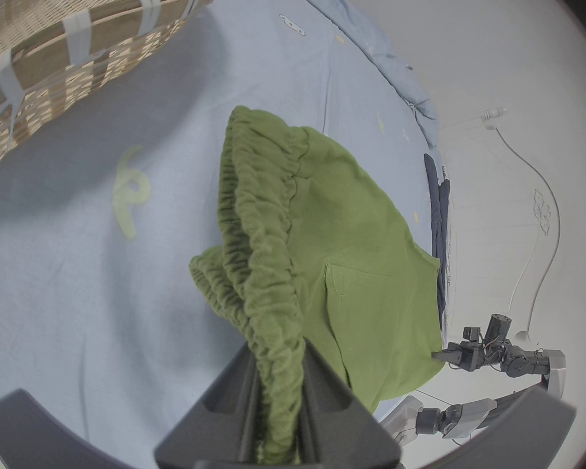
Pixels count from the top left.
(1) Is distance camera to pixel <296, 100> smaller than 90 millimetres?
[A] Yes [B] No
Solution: [B]
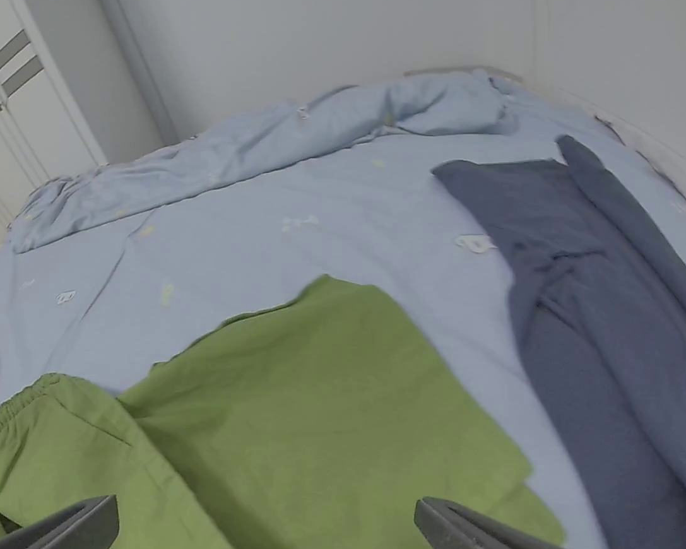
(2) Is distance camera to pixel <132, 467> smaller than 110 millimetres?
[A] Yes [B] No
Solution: [B]
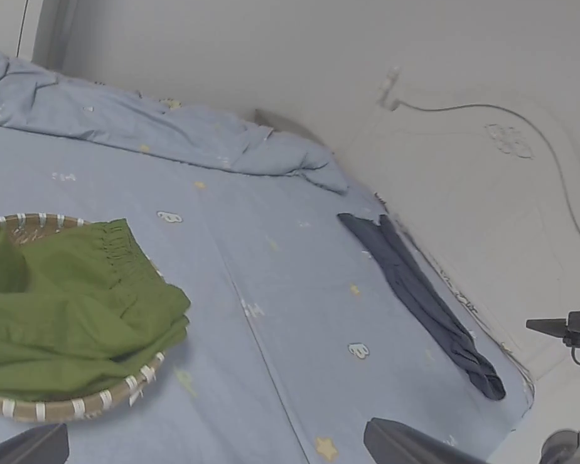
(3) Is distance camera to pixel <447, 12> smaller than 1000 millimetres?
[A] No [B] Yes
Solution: [A]
